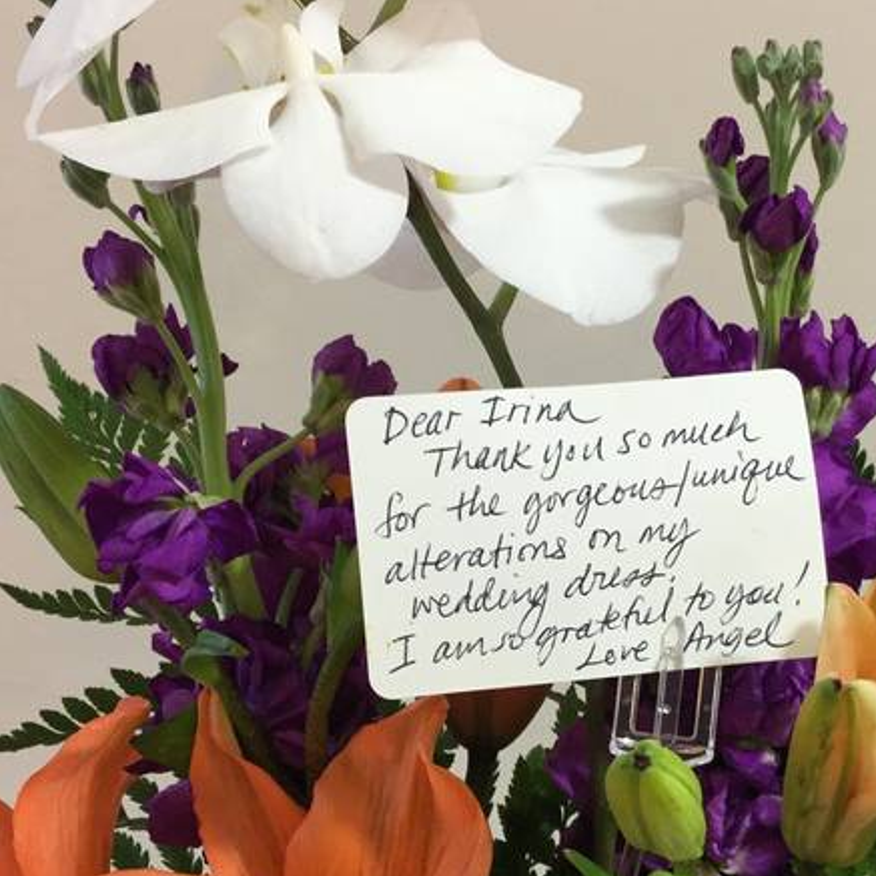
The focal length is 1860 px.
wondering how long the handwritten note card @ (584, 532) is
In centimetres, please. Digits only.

8.6

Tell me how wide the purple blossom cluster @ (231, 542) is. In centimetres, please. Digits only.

5.2

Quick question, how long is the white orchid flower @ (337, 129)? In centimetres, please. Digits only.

9.7

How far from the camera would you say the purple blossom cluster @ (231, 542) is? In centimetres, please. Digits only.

35.7

